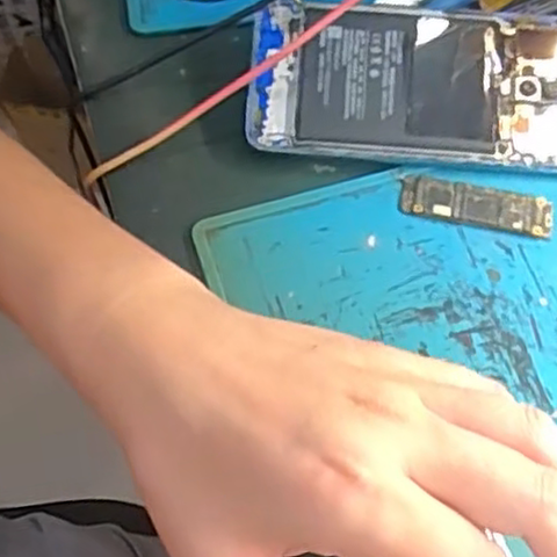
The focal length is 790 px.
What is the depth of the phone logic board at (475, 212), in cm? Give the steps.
Edges: (399, 192), (553, 220)
Real size ≈ 6.8 cm
Apparent size = √((553 − 399)² + (220 − 192)²) = 157 px
Distance from the camera = focal length × real size ÷ apparent size = 790 × 6.8 ÷ 157 = 34.2 cm
